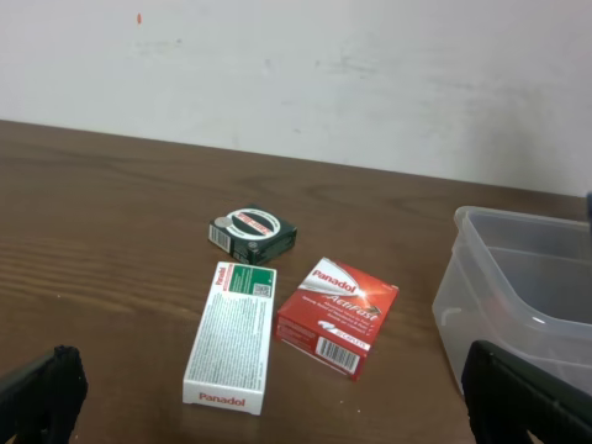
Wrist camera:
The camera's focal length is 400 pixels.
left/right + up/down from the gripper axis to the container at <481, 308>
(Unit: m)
The alignment correction needed for the container at <481, 308> in the gripper's own frame is 0.145 metres to the right and 0.096 metres down.

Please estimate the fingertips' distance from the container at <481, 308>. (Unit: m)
The Euclidean distance from the gripper fingertips to the container at <481, 308> is 0.226 metres.

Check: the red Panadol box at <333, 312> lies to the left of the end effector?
no

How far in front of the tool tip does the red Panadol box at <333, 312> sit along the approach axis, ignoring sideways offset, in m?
Along the gripper's pointing direction, the red Panadol box at <333, 312> lies ahead of the fingertips by 0.170 metres.

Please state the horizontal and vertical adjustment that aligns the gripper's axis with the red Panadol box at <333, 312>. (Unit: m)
Aligning the claw with the red Panadol box at <333, 312> in the gripper frame takes 0.052 metres to the right and 0.120 metres down.

